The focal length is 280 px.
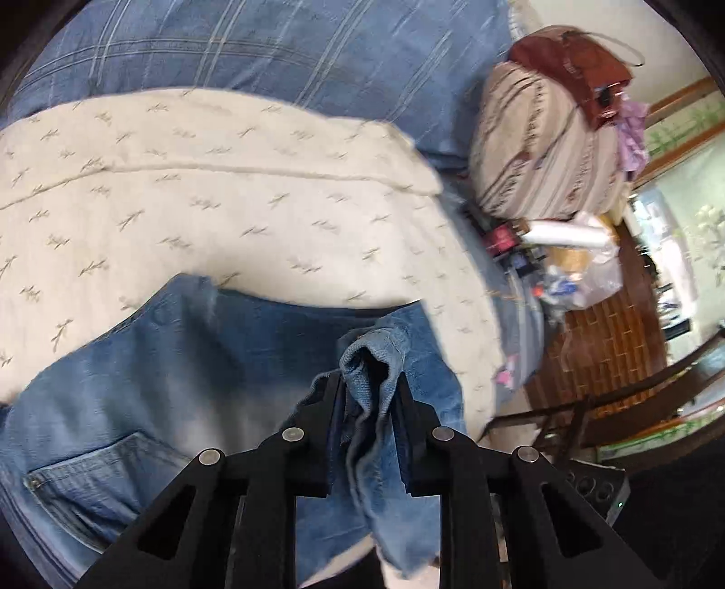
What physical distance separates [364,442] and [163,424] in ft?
0.376

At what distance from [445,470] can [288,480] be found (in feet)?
0.135

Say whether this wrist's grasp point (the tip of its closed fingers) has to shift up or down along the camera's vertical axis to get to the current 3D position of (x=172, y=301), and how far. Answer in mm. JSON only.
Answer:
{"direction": "up", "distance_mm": 36}

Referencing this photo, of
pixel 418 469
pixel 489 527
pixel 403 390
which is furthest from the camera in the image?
pixel 403 390

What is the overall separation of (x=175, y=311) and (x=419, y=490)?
6.01 inches

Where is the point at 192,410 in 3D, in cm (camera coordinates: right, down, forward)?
(-9.5, 5.9, 12.7)

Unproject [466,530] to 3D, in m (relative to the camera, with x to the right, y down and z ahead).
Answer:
(0.021, 0.047, 0.041)

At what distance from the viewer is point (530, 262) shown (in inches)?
21.51

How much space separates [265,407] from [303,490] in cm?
10.8

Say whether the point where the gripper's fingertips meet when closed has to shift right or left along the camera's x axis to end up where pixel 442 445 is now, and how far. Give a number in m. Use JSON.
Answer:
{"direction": "right", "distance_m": 0.022}

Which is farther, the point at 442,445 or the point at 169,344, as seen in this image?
the point at 169,344

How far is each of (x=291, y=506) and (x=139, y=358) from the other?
13.0 centimetres

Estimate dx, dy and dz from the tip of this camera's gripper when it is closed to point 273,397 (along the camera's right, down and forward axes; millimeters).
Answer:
(-57, 24, 35)

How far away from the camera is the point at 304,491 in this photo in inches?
2.48

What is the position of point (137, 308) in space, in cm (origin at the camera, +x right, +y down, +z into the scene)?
(-14.2, 0.3, 13.4)

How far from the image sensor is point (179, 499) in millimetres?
46

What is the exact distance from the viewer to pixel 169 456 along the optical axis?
114 millimetres

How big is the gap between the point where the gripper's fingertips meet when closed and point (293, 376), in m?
0.066

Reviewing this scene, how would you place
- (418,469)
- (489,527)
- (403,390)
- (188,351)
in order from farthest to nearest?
1. (188,351)
2. (403,390)
3. (418,469)
4. (489,527)

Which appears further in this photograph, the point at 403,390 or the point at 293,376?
the point at 293,376

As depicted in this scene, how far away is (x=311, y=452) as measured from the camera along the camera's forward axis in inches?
2.79

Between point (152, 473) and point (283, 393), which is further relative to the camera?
point (283, 393)

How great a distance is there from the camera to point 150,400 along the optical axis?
0.119 meters

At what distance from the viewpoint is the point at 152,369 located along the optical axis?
0.124m

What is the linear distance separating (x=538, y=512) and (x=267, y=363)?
6.48 inches

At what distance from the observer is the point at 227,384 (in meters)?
0.150

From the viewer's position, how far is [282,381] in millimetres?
171
